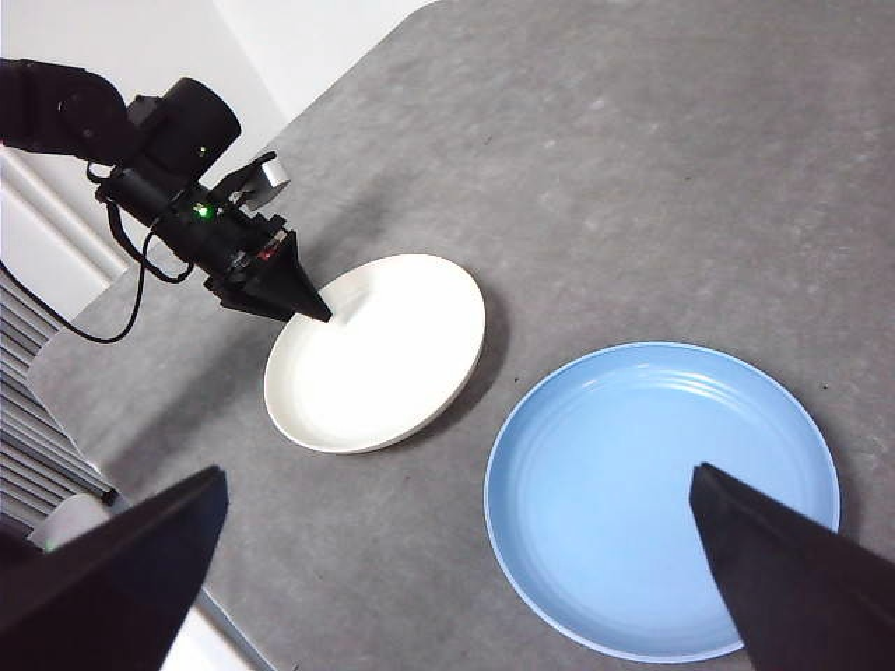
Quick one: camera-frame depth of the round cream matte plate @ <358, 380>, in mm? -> 531 mm
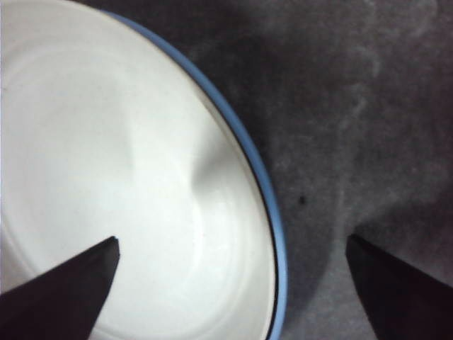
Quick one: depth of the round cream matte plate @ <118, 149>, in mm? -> 160 mm
